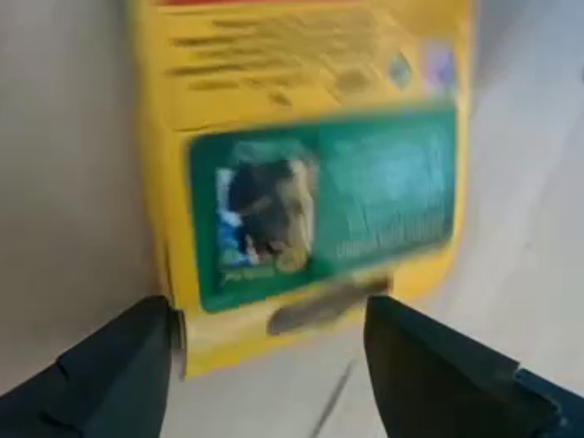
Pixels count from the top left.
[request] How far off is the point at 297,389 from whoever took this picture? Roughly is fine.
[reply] 126 mm
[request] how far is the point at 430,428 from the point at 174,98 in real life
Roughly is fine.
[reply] 62 mm
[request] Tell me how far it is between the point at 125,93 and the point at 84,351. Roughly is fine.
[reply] 42 mm
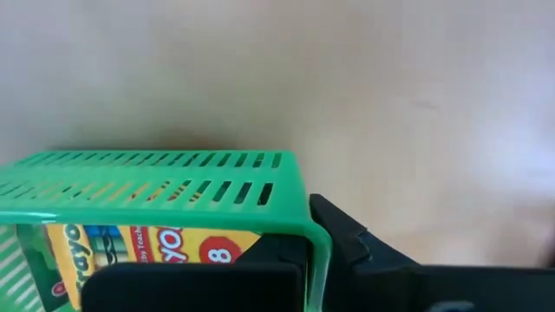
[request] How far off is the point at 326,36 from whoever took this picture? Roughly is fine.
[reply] 113 mm
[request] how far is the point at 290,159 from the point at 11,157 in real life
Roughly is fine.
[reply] 136 mm
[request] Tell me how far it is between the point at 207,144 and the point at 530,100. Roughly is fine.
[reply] 158 mm
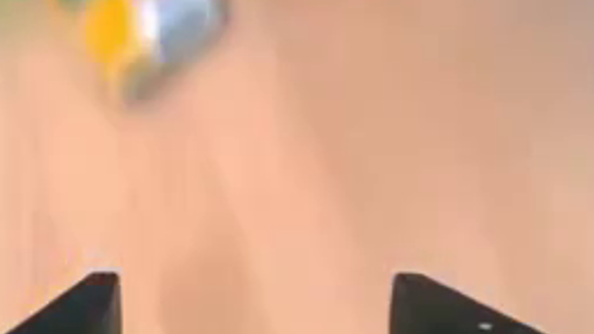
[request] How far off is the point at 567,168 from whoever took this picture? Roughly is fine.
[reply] 314 mm
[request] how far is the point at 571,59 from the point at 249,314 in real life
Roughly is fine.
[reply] 172 mm
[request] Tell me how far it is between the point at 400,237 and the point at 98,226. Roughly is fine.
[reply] 146 mm
